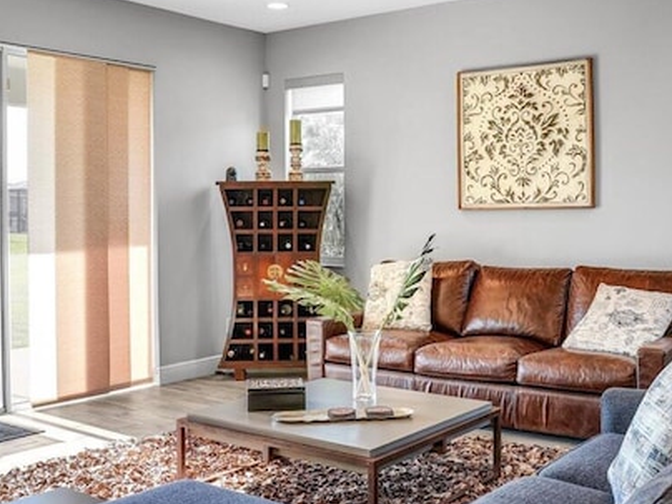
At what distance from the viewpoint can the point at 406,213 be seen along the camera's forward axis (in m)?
6.17

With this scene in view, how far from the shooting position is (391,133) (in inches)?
245

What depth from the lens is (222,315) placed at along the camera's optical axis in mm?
6619

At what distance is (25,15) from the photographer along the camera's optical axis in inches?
202

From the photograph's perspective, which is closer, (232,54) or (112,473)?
(112,473)

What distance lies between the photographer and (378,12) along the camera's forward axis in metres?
6.18

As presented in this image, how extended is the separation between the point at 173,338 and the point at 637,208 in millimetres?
3499

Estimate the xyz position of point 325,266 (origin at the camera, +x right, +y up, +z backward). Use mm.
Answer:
(-89, -120, -6521)

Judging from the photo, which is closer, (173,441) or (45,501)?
(45,501)

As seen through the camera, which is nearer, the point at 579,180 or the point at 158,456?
the point at 158,456

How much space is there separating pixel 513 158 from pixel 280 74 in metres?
2.32

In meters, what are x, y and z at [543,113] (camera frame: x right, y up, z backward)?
(1.42, 0.95, -5.47)

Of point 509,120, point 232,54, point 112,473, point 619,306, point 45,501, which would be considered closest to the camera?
point 45,501

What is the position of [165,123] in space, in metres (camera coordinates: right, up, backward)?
(-1.31, 0.99, -6.10)

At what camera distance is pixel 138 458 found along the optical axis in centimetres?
414

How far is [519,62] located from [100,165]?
304cm

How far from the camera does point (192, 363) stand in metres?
6.34

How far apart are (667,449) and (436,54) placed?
4.38 meters

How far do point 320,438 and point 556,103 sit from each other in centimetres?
328

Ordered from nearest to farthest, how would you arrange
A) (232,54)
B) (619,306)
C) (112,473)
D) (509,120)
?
(112,473)
(619,306)
(509,120)
(232,54)

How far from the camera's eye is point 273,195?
20.3ft

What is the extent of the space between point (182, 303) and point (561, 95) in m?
3.22

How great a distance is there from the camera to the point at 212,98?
6490 millimetres
